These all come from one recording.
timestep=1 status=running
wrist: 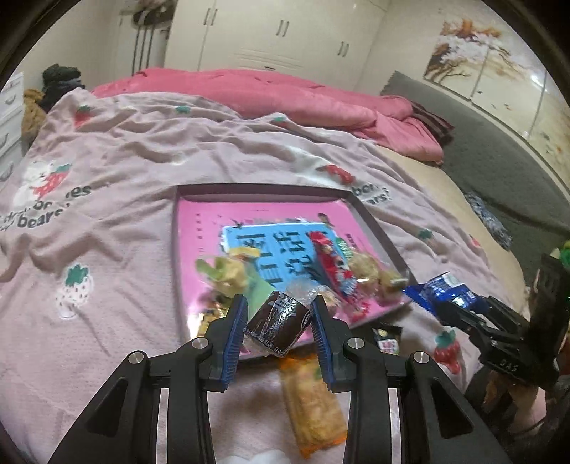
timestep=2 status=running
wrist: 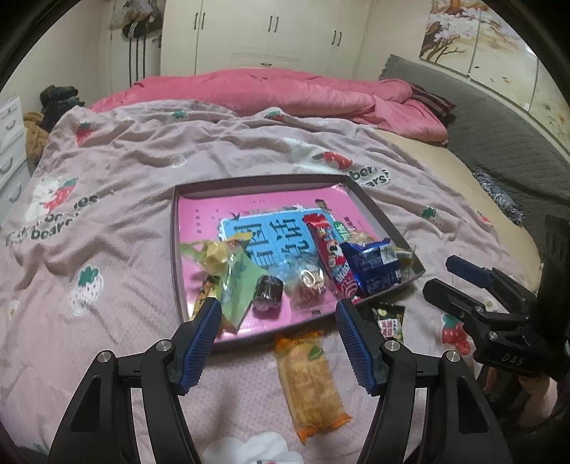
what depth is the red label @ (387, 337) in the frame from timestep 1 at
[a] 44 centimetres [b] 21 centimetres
[b]
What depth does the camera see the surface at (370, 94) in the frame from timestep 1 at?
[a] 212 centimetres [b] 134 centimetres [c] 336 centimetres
[a]
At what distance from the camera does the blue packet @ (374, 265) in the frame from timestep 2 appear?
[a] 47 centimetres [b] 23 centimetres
[b]
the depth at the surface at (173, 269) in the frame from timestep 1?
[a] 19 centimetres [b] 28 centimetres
[a]
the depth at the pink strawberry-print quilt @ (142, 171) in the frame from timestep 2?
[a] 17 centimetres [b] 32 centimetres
[b]
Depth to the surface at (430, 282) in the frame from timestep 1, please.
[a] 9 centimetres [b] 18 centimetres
[b]
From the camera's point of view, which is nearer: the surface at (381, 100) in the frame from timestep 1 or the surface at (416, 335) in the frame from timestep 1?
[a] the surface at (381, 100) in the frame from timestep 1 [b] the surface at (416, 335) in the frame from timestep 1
[b]
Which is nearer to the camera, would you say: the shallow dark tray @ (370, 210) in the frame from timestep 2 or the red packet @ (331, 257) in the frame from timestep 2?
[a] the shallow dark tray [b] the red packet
[b]
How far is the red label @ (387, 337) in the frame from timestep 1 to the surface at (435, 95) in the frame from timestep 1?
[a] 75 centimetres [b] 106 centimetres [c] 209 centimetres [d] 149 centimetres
[c]
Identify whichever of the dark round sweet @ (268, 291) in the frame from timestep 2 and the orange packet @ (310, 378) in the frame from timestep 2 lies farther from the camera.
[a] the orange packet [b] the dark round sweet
[b]
